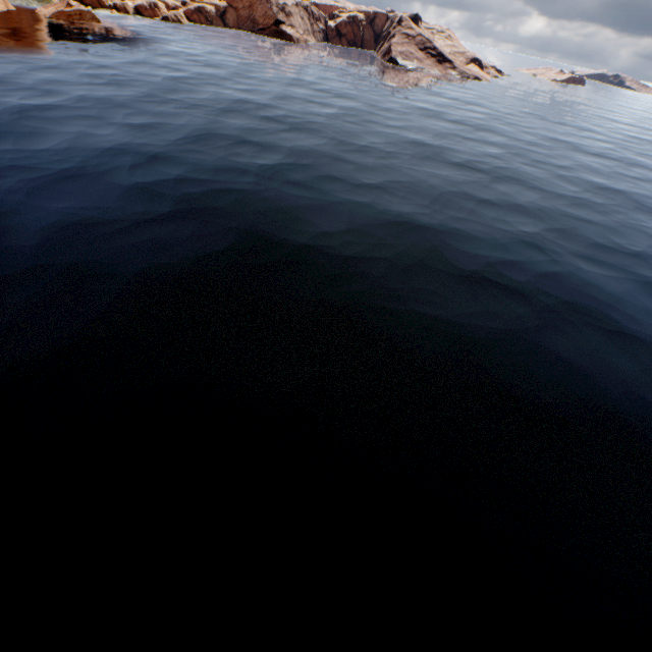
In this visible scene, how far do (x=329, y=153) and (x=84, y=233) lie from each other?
67.9ft

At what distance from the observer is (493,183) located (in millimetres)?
29391

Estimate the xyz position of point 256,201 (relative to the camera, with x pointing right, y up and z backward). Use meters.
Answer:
(-4.30, 7.69, -20.08)

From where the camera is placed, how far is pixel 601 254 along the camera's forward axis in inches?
877

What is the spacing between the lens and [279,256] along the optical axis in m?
16.3

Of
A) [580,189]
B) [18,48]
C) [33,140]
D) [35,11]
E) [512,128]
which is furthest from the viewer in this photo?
[35,11]

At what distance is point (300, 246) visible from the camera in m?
17.3

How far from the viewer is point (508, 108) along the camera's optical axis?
2473 inches

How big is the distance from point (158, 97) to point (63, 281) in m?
29.9

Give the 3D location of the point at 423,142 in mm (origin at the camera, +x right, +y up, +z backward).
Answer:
(10641, 20112, -35656)

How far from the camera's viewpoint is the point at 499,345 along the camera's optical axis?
14062 millimetres

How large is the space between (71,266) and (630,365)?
24.4 metres

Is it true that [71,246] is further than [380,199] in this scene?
No

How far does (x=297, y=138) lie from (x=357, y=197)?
40.2ft

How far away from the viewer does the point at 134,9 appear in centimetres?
7662

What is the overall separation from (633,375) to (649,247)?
17093 mm

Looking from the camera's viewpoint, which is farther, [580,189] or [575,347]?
[580,189]

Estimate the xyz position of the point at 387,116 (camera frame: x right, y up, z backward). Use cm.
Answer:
(797, 2707, -4216)

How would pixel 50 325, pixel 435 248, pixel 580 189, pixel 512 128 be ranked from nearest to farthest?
pixel 50 325 < pixel 435 248 < pixel 580 189 < pixel 512 128

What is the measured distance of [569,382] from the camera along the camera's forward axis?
517 inches

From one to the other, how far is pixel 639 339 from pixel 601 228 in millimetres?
14261

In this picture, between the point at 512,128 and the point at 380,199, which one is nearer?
the point at 380,199

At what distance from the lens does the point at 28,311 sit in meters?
11.6
